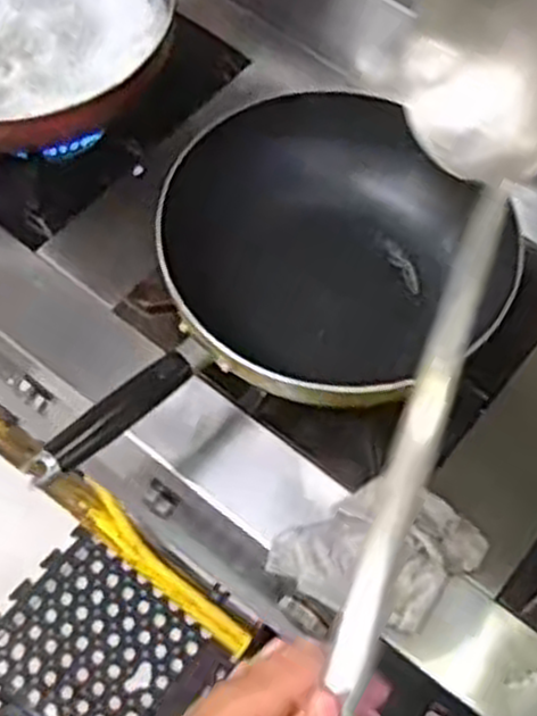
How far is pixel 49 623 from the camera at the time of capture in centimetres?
146.2

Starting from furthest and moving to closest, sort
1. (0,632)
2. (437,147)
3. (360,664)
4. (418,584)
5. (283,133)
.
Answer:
(0,632) > (283,133) > (418,584) > (437,147) > (360,664)

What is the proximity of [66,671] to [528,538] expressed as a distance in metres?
0.954

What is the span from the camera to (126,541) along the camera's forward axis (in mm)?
1469

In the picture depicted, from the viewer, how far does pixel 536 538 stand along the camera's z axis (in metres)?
0.716

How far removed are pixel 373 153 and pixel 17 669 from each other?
3.386 ft

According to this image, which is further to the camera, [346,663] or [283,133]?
[283,133]

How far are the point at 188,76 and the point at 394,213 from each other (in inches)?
10.26

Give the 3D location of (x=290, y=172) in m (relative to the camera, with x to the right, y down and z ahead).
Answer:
(0.019, -0.157, 0.788)

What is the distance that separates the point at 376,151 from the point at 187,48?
0.237m

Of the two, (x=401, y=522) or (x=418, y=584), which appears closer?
(x=401, y=522)

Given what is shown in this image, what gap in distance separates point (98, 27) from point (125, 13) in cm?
3.1

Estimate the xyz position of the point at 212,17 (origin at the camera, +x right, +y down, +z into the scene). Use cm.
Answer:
(-6.2, -37.9, 105.6)

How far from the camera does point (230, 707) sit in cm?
41.7

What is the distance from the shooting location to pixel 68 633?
145.5cm

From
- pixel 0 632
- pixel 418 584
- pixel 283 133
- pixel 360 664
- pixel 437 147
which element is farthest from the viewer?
pixel 0 632

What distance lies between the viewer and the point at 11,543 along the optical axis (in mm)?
1599

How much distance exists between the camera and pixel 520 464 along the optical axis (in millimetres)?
749

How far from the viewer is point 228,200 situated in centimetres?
77.7

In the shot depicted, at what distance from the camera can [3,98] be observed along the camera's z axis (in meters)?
0.839

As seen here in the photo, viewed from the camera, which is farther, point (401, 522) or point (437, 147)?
point (437, 147)

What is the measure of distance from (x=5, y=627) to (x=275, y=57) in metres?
0.983

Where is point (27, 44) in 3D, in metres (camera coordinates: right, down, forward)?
(-0.227, -0.295, 0.895)
